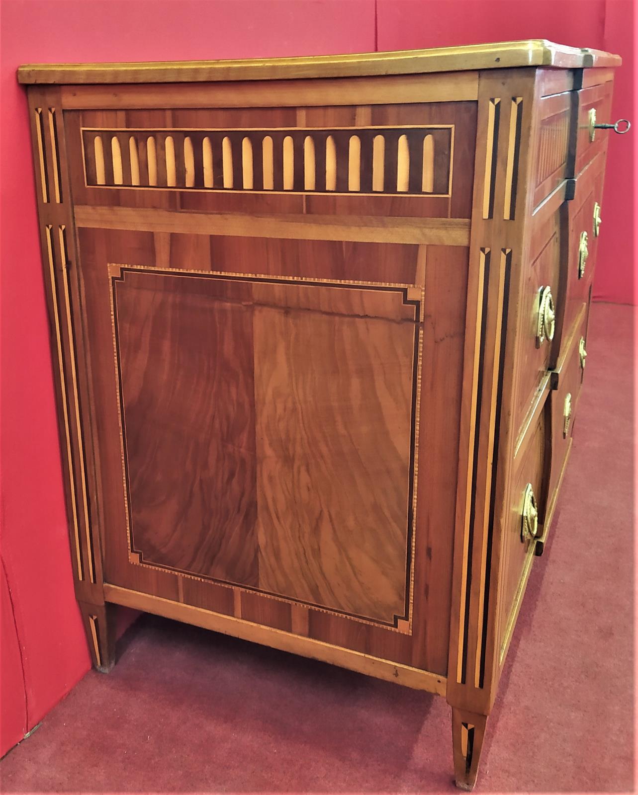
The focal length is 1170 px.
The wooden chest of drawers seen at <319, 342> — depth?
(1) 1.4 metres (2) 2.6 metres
1

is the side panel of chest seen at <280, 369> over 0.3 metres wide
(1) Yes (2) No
1

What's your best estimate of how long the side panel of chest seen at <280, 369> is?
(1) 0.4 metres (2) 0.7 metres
2

